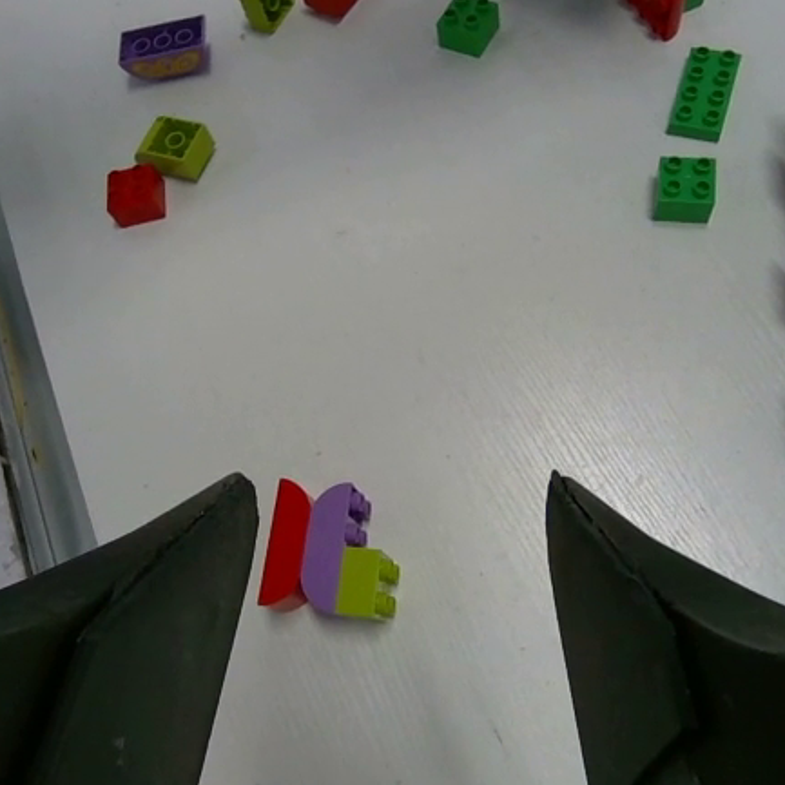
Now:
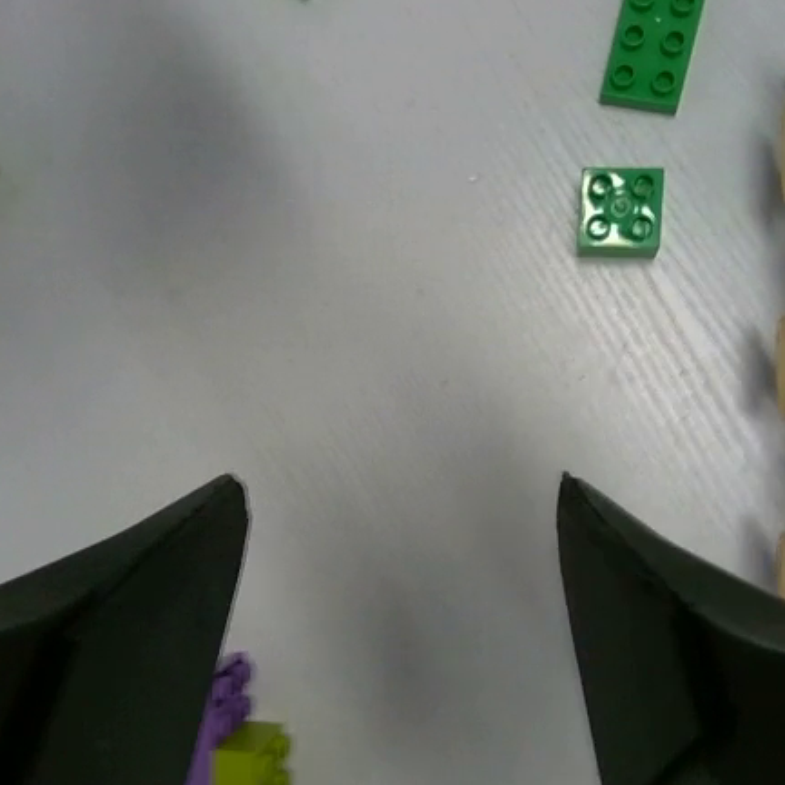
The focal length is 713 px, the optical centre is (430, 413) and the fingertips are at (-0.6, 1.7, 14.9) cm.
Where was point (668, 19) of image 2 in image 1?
[712, 85]
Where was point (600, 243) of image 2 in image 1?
[673, 200]
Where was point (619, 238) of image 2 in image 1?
[686, 197]
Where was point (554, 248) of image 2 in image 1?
[636, 215]
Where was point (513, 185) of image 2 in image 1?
[608, 175]
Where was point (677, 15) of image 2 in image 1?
[718, 83]
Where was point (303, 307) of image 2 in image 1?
[446, 245]
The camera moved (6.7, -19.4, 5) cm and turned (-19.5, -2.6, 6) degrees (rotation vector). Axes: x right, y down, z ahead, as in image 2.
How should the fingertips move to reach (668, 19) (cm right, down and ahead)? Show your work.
In image 1: (712, 85)
Lens distortion: small
Without the rotation = (712, 85) rotated by (19.5, 2.6, -6) degrees = (774, -336)
Disparity in y = -336 − 19 = -355 px
Pixels from centre = -336 − 413 = -749 px
Depth = (focal length × move down − pixels from centre × move ahead) ÷ disparity = (713 × (-19.4) − (-749) × 5) ÷ (-355) = (-13832.2 − (-3745)) ÷ (-355) = -10087.2 ÷ (-355) = 28.4 cm
Right of the camera ≈ 9.6 cm
Down from the camera ≈ -15.9 cm
Offset = (right, down, depth) − fingertips = (9.6, -15.9, 28.4) − (-0.6, 1.7, 14.9) = (10.2, -17.6, 13.5) cm
If I closed now, would that point be between the fingertips? no
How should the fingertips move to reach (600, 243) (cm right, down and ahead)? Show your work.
In image 1: (673, 200)
Lens distortion: small
Without the rotation = (673, 200) rotated by (19.5, 2.6, -6) degrees = (719, -149)
Disparity in y = -149 − 243 = -392 px
Pixels from centre = -149 − 413 = -562 px
Depth = (focal length × move down − pixels from centre × move ahead) ÷ disparity = (713 × (-19.4) − (-562) × 5) ÷ (-392) = (-13832.2 − (-2810)) ÷ (-392) = -11022.2 ÷ (-392) = 28.1 cm
Right of the camera = (x − centre x) × depth ÷ focal length = (600 − 430) × 28.1 ÷ 713 = 6.7 cm
Down from the camera = (y − centre y) × depth ÷ focal length = (243 − 413) × 28.1 ÷ 713 = -6.7 cm
Offset = (right, down, depth) − fingertips = (6.7, -6.7, 28.1) − (-0.6, 1.7, 14.9) = (7.3, -8.4, 13.2) cm
If I closed now, would that point be between the fingertips? no
